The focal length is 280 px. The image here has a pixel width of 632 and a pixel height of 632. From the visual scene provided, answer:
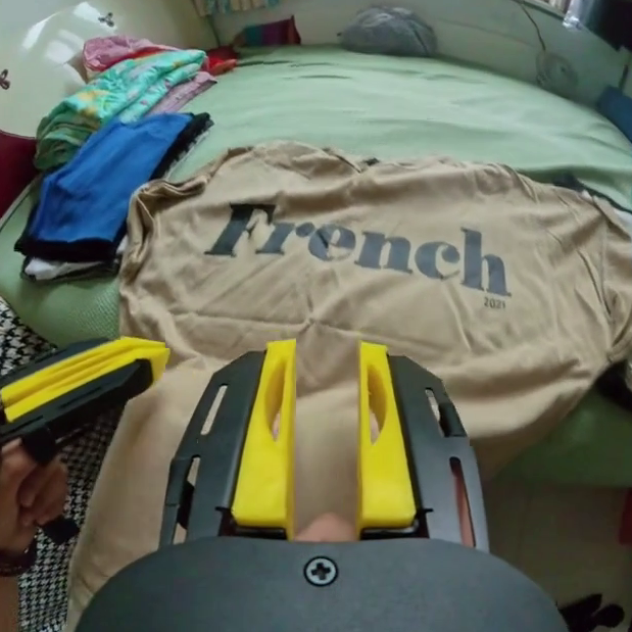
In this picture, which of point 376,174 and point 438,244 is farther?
point 376,174

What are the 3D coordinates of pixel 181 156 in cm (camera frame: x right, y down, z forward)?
(-25.8, -31.0, 47.4)

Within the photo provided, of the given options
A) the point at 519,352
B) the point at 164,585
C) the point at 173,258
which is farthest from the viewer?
the point at 173,258

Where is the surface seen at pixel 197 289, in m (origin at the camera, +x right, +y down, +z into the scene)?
(-0.144, -0.035, 0.332)

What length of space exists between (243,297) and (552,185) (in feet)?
1.714

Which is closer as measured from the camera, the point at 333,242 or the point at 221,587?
the point at 221,587

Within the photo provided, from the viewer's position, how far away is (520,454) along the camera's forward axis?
0.689 feet

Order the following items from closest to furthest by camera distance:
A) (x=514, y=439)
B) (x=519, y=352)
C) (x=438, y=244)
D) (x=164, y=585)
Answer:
(x=164, y=585)
(x=514, y=439)
(x=519, y=352)
(x=438, y=244)

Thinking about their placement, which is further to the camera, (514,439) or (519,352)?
(519,352)

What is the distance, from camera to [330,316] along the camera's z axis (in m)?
0.283

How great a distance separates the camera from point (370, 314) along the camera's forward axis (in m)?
0.277

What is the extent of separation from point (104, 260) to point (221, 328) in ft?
0.804

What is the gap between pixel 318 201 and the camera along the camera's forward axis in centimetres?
36.5

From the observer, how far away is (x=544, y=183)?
1.175 ft

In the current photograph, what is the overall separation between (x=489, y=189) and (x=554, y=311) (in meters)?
0.205

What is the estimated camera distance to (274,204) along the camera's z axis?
37.2 centimetres

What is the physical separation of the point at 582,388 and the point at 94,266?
2.114 feet

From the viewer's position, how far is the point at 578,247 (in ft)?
0.881

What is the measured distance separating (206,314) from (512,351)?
327mm

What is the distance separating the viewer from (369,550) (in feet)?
0.135

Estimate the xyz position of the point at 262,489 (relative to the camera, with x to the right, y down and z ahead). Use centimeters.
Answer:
(-1.4, 4.2, 6.0)

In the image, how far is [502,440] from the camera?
0.206m

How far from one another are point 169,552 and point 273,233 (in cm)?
34.6
